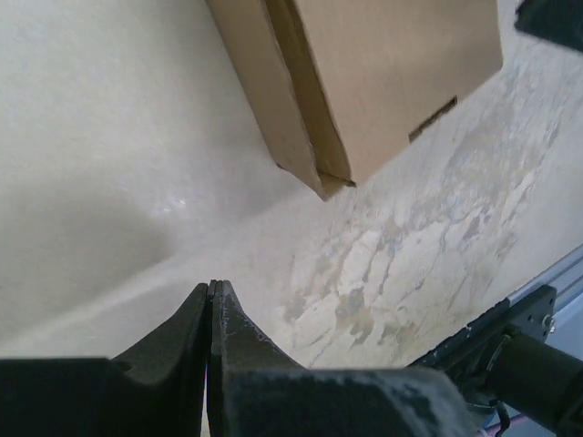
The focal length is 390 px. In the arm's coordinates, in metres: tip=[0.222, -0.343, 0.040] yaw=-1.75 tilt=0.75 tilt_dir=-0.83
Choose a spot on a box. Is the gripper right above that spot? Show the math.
Box: at (356, 68)
Spot straight below the gripper: (182, 260)
Error right in the picture: about 0.039 m
Error up in the picture: about 0.077 m
Picture right, in the arm's axes = (cos(yaw), sin(yaw)) = (cos(-1.75), sin(-1.75)) = (-0.178, -0.984)
Picture up, in the arm's axes = (-sin(yaw), cos(yaw)) = (0.984, -0.178)
Move = error right * picture right + error up * picture up = 0.039 * (-0.178, -0.984) + 0.077 * (0.984, -0.178) = (0.069, -0.052) m
Goal = tip + move = (0.222, -0.343) + (0.069, -0.052) = (0.291, -0.395) m
Length of the move = sqrt(0.069^2 + (-0.052)^2) = 0.086 m
Lined up (within 0.02 m)? 0.086 >= 0.02, so no
